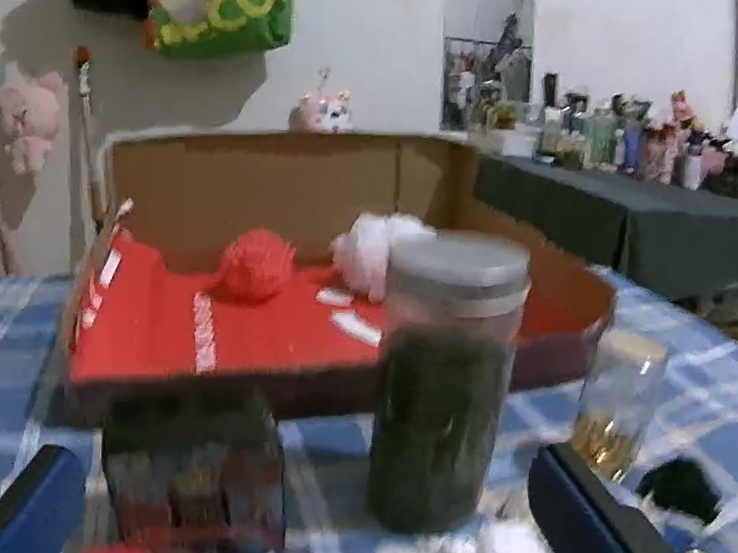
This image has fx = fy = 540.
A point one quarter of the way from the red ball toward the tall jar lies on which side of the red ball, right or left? right
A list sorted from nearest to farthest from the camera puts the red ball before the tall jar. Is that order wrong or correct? wrong
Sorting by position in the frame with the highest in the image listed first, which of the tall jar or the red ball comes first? the red ball
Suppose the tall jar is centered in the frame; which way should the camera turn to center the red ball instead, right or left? left
